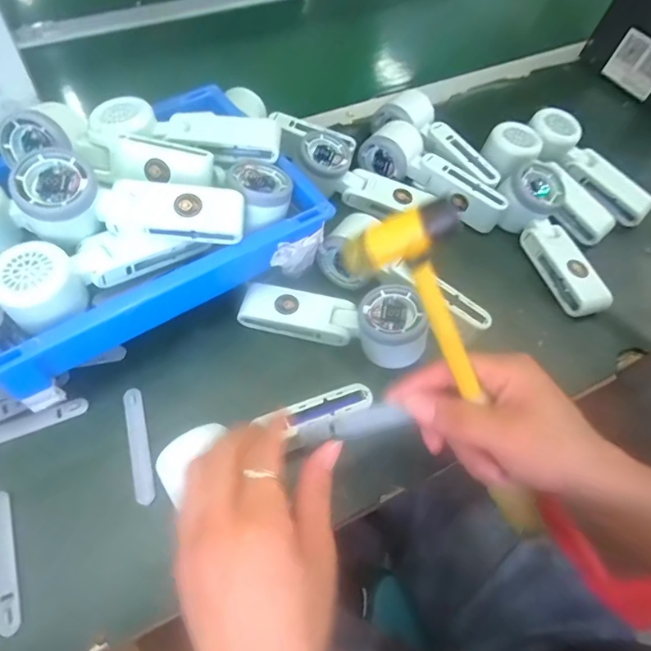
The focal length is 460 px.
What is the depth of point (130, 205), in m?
0.328
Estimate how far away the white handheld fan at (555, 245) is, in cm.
48.1
